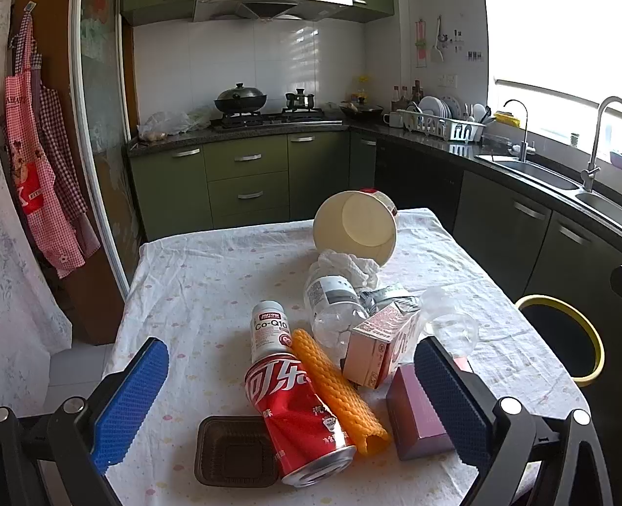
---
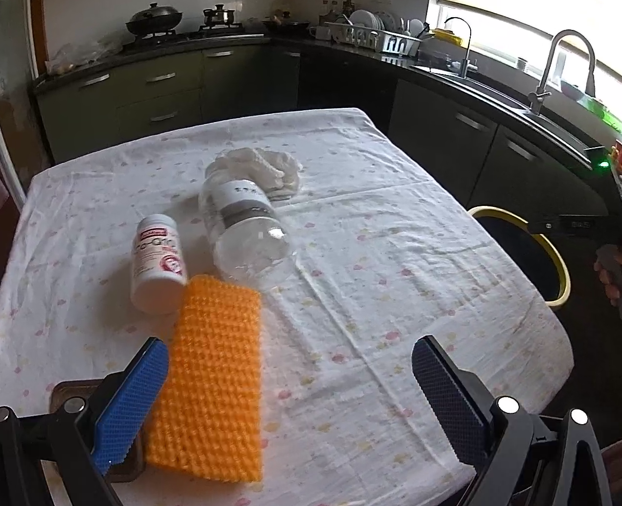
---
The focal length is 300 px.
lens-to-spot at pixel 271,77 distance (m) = 1.486
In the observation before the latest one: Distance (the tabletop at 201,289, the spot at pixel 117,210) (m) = 0.946
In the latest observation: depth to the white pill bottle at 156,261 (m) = 0.201
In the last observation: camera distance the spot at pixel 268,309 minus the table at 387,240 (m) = -0.076
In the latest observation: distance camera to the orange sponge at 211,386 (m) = 0.160
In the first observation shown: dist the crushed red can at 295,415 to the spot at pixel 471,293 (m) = 0.356
